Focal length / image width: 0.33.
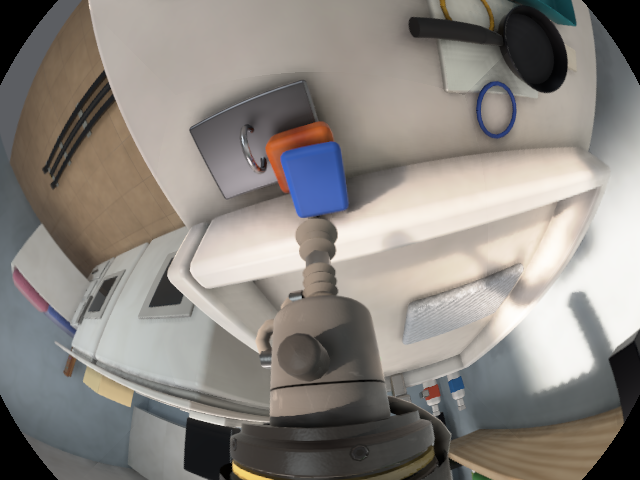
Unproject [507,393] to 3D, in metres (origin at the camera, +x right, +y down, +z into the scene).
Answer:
(0.954, 0.781, 0.579)

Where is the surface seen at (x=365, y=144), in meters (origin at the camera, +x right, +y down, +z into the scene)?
(0.048, -0.100, 0.205)

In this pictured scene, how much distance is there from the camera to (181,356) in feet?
1.840

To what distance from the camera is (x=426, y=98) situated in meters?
0.169

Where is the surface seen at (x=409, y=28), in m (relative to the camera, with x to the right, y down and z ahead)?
(0.081, -0.192, 0.113)

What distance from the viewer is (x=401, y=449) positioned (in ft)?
0.090

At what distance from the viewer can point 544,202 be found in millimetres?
150

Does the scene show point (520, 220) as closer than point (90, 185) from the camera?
Yes

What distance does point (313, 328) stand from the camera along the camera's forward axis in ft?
0.202

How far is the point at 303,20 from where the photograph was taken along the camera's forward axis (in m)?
0.118

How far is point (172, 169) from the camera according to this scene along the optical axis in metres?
0.203

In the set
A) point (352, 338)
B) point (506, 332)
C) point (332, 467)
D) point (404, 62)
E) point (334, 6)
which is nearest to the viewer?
point (332, 467)

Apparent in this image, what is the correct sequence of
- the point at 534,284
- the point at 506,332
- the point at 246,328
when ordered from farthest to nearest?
1. the point at 506,332
2. the point at 534,284
3. the point at 246,328

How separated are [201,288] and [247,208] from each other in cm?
10.9

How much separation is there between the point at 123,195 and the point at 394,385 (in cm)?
217.1

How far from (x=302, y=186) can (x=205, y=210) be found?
159 mm

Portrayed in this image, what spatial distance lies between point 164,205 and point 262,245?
1.480 m

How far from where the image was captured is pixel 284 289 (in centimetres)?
35.9

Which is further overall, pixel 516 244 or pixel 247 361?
pixel 247 361

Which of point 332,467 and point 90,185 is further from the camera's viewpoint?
point 90,185

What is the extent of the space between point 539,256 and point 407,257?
0.427 meters

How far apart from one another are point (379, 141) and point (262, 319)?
316mm

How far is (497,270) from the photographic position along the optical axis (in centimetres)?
38.4
